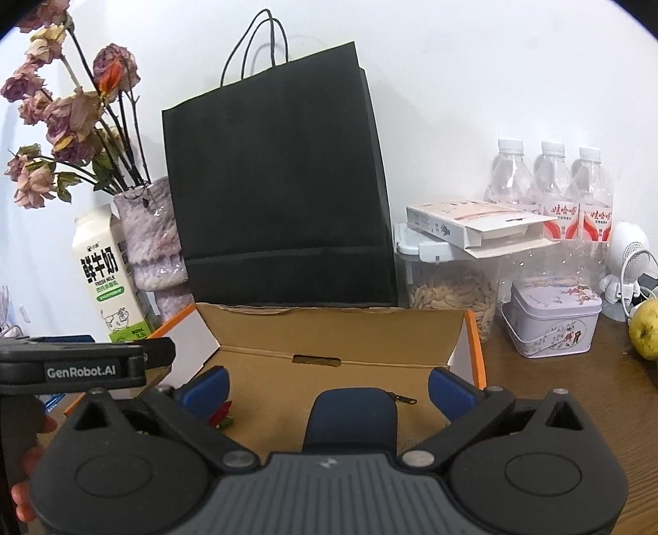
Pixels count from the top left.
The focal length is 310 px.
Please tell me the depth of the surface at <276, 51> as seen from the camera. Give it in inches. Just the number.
12.1
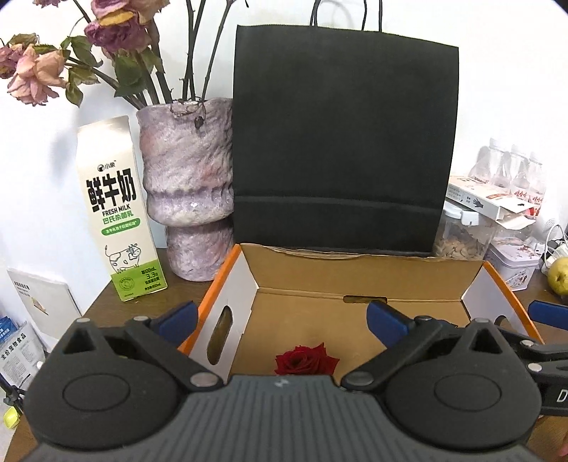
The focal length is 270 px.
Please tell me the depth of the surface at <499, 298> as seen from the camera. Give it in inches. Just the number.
8.9
